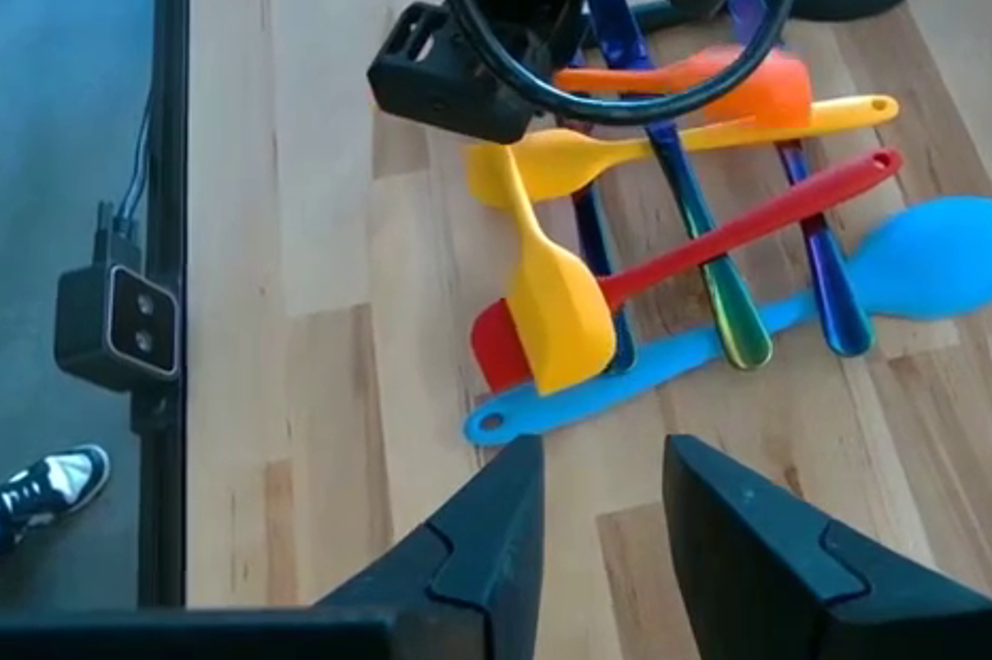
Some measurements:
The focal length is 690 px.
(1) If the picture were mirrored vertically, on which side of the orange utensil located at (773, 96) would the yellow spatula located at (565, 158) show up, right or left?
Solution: left
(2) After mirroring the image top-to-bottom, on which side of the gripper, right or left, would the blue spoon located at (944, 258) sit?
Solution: right
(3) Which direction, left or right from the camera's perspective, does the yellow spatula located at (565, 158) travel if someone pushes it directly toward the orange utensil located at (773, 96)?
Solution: right
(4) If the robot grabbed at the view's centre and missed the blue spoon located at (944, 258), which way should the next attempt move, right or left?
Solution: right
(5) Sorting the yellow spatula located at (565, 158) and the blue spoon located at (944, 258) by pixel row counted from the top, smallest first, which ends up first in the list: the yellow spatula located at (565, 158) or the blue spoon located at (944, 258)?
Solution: the yellow spatula
